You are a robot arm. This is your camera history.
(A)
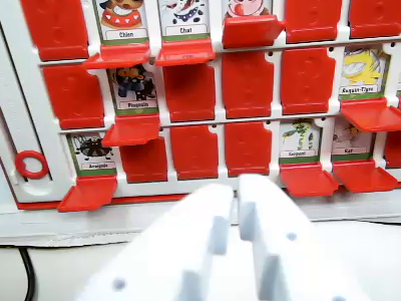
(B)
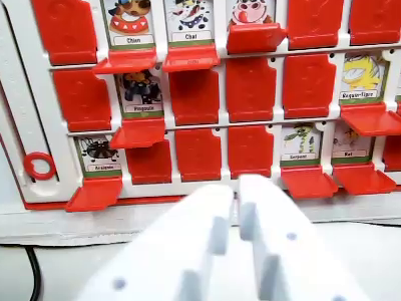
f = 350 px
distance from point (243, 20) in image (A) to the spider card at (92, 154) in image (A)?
~5 inches
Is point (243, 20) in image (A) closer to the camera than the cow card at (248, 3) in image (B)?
Yes
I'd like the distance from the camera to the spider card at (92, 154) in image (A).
~9 inches
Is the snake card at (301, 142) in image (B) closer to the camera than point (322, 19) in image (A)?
No
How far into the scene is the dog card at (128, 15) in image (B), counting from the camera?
~7 inches
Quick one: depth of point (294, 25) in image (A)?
~7 inches
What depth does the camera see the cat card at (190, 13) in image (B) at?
~7 inches
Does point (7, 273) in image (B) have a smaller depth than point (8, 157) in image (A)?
No
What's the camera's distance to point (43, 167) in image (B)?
~9 inches
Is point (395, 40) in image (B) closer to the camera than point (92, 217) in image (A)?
Yes
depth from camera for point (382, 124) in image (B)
~7 inches
